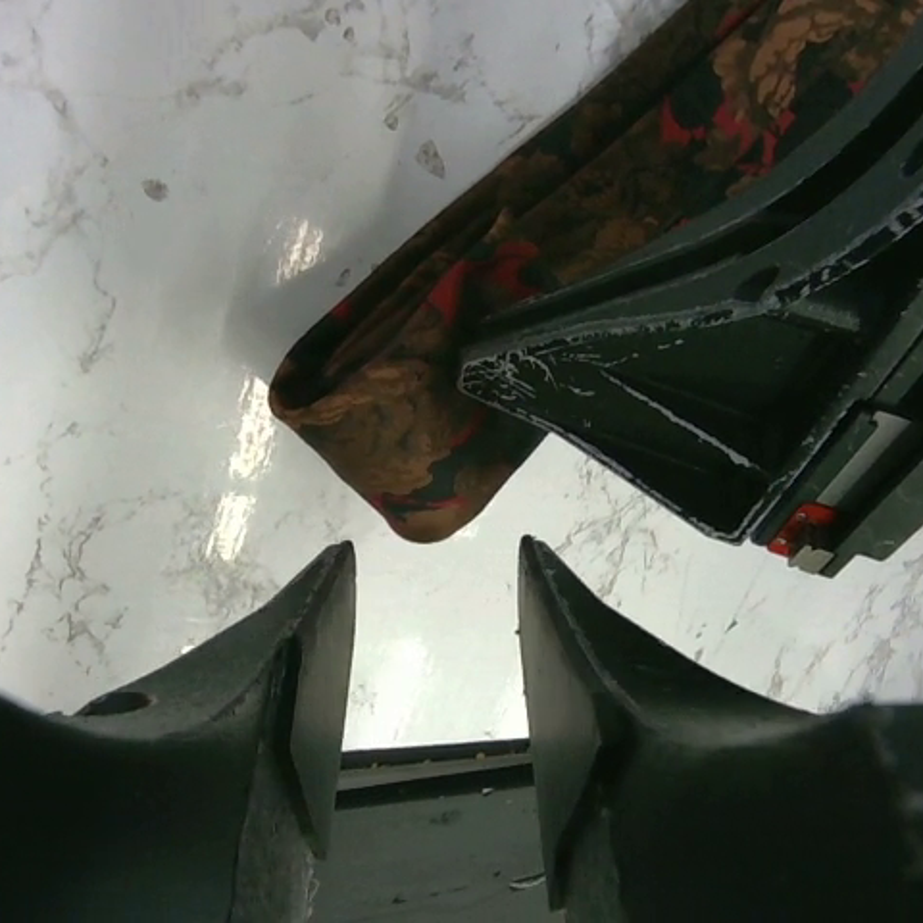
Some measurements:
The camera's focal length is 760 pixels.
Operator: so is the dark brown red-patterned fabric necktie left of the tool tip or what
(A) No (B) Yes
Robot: A
